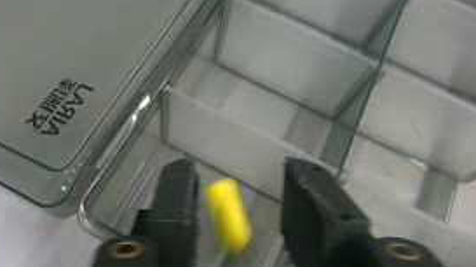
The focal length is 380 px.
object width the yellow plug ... 0.5 in
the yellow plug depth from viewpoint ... 5.6 in
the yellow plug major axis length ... 1.1 in
